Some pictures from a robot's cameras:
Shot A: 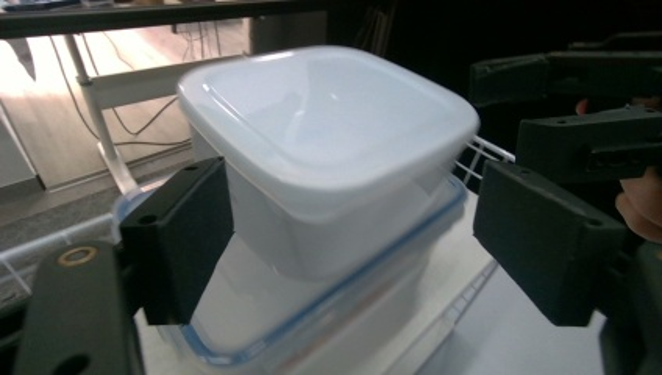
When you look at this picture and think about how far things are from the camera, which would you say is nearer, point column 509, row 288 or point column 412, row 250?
Point column 412, row 250
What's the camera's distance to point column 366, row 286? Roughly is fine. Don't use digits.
Seventeen centimetres
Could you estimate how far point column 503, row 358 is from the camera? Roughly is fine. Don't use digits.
Forty-two centimetres
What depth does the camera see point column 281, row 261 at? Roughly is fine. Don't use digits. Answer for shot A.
Seventeen centimetres
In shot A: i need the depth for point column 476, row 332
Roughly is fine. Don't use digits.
Forty-four centimetres
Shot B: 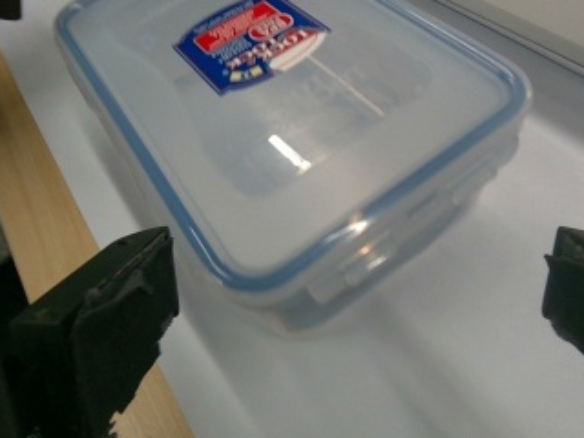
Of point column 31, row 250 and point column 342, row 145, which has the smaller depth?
Point column 342, row 145
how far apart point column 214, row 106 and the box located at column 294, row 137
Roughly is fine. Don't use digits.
Four centimetres
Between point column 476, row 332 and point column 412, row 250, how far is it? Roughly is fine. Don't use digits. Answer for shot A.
Thirty-three centimetres
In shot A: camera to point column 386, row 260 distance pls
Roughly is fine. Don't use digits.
Eighteen centimetres
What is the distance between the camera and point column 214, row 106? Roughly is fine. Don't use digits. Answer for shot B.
Fifteen centimetres
